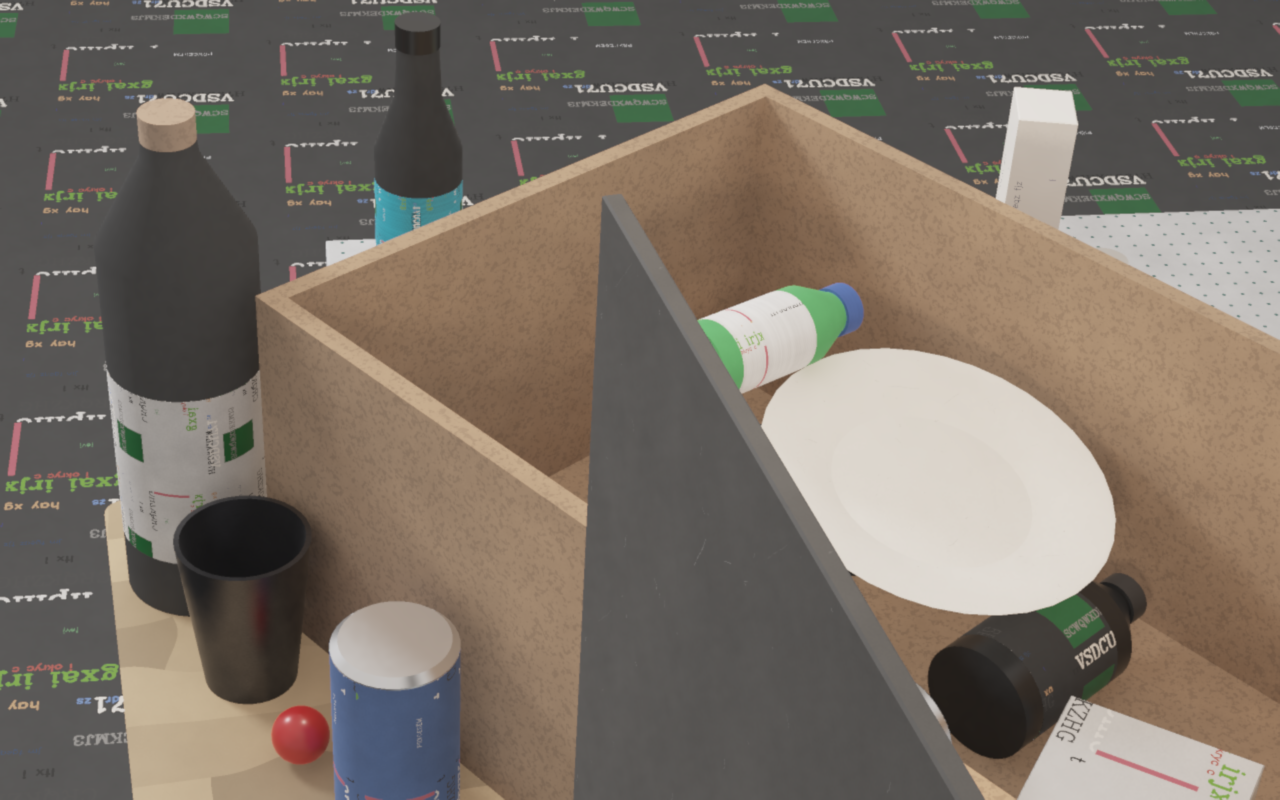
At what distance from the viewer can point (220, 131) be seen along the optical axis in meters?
3.338

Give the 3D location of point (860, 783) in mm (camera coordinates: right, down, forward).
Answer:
(65, 114, 657)

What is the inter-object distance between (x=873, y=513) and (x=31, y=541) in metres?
1.550

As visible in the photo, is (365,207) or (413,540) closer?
(413,540)

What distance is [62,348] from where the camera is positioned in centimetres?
284.6

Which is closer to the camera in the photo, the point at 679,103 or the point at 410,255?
the point at 410,255

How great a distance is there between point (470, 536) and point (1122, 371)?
407 mm

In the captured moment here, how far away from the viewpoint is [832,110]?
3.497 meters

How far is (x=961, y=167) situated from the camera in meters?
3.366

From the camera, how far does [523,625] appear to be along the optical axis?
1.115m

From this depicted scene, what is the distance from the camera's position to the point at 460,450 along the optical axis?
1.096 metres

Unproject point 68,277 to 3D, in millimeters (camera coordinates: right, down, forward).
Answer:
(-771, -165, 2984)

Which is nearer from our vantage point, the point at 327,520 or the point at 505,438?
the point at 327,520

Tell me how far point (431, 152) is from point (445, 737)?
0.487 m

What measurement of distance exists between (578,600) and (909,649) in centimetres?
31.0

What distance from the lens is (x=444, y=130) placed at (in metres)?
1.480

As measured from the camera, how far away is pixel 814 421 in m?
1.251
